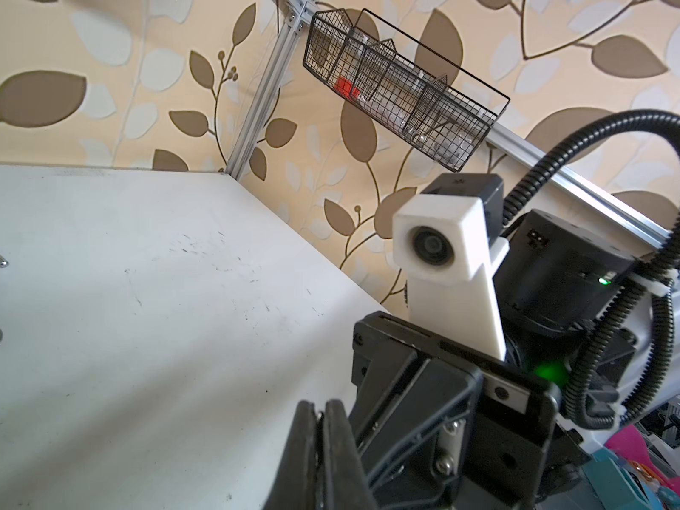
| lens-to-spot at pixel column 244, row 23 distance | 57.4 centimeters |
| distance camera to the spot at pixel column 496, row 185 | 11.6 centimeters |
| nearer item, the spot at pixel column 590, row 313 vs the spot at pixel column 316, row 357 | the spot at pixel column 590, row 313 |
